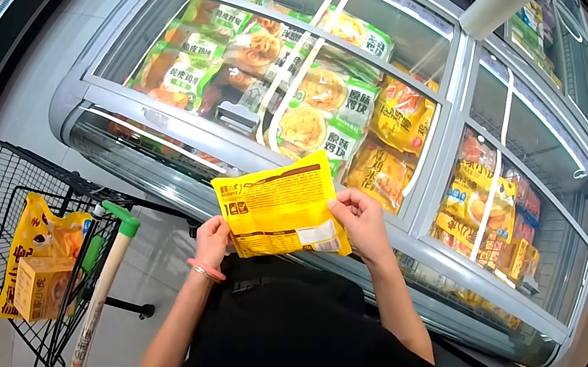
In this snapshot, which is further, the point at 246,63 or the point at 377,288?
the point at 246,63

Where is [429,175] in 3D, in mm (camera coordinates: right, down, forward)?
(282, -23, 583)

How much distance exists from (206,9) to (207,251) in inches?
31.72

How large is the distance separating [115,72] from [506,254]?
1523 mm

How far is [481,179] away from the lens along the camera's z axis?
0.896 meters

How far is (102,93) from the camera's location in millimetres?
522

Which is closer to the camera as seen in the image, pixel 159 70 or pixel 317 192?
pixel 317 192

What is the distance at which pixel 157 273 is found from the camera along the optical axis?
4.267ft

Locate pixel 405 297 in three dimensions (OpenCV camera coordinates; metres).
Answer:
(0.159, 0.155, 0.380)

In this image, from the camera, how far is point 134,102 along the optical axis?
1.733 ft

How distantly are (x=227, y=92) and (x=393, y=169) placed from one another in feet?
2.029

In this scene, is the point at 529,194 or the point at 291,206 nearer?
the point at 291,206

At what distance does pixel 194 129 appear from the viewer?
1.780 feet

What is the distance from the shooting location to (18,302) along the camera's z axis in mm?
423

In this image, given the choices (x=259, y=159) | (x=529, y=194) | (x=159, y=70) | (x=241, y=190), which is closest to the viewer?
(x=241, y=190)

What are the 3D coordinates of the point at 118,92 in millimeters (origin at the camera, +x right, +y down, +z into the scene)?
(-357, -201, 527)

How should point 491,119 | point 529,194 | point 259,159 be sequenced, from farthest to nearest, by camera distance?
1. point 529,194
2. point 491,119
3. point 259,159

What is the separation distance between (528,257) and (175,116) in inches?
51.75

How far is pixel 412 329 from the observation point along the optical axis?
373mm

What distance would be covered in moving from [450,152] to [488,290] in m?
0.336

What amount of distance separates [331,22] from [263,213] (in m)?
0.600

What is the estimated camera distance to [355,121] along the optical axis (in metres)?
0.831

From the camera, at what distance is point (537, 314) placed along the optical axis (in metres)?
0.583
